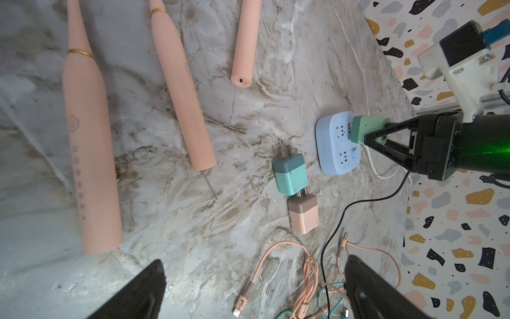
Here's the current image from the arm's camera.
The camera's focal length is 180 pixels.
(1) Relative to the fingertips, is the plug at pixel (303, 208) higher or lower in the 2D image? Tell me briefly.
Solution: In the 2D image, the plug at pixel (303, 208) appears higher than the fingertips.
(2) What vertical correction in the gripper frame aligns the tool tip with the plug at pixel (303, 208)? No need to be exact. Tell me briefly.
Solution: You'd move 8 cm down.
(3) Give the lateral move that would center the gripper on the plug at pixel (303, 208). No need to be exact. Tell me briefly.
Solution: Close to 7 cm right.
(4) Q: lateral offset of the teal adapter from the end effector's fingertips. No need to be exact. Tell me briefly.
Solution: 5 cm right to line up with the teal adapter.
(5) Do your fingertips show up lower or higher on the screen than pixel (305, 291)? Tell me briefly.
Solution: The fingertips are higher in the camera image.
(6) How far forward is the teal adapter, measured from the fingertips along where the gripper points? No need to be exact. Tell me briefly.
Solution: About 15 cm.
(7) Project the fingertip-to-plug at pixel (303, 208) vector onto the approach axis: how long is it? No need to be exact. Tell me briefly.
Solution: That'd be 14 cm.
